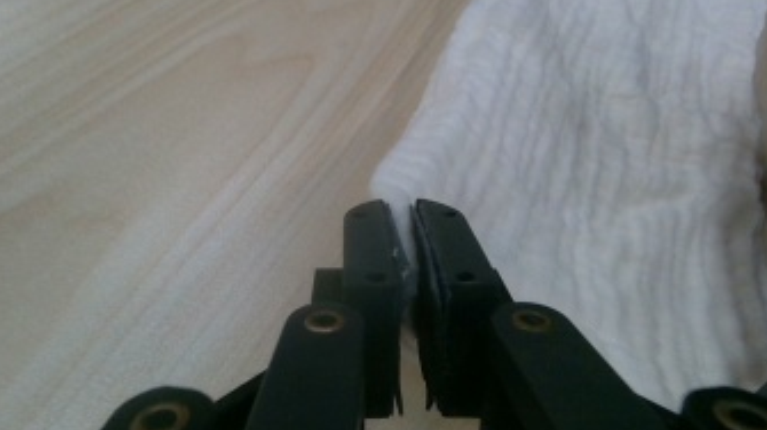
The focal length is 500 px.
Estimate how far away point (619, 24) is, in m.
0.22
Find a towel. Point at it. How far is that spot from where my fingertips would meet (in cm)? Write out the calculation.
Where the fingertips would meet: pixel (395, 243), depth: about 11.4 cm
Towel: pixel (580, 136), depth: about 18.6 cm
Ahead = object depth - fingertip depth = 18.6 - 11.4 = 7.2 cm
Right of the fingertips: about 7.6 cm
Down from the fingertips: about -3.6 cm
Straight-line distance = sqrt(ahead^2 + right^2 + down^2) = sqrt(7.2^2 + 7.6^2 + (-3.6)^2) = 11.1 cm
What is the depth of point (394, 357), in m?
0.08
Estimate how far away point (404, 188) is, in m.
0.13
